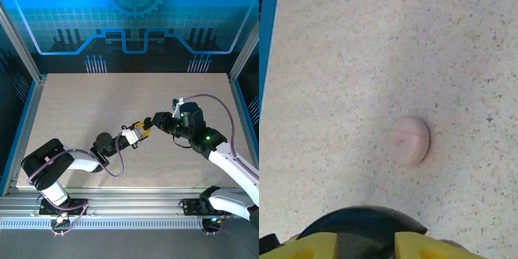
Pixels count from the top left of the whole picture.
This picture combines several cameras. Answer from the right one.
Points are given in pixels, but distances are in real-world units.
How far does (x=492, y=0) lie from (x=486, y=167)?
151mm

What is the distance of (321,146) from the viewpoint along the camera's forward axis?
0.577 meters

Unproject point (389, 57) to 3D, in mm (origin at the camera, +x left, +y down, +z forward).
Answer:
(0, -83, 500)

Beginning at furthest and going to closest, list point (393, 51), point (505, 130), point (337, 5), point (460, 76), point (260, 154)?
point (260, 154) > point (337, 5) > point (393, 51) > point (460, 76) > point (505, 130)

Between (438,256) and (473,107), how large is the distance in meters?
0.328

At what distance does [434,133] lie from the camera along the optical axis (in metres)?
0.432

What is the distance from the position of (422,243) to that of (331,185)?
46.9 centimetres

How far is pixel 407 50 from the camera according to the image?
47.9cm

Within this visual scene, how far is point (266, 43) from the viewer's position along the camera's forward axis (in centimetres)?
79.9

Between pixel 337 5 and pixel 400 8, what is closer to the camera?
pixel 400 8

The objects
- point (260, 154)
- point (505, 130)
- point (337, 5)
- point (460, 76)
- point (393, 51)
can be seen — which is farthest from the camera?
point (260, 154)

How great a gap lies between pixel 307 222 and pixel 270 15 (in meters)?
0.425

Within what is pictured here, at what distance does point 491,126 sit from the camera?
0.384 metres

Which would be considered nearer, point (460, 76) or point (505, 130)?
point (505, 130)

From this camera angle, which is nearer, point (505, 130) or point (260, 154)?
point (505, 130)

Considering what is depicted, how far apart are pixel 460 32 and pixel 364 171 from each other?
18.8cm

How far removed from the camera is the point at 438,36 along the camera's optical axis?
1.463ft

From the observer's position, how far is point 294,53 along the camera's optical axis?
673 millimetres

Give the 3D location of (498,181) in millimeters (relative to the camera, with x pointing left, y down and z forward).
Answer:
(-89, 42, 371)

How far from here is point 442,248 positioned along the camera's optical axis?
0.084 metres

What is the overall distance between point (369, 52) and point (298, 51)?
184mm

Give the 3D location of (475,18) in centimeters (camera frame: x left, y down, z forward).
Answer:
(-8.2, -10.5, 41.4)

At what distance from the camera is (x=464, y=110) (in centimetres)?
40.8
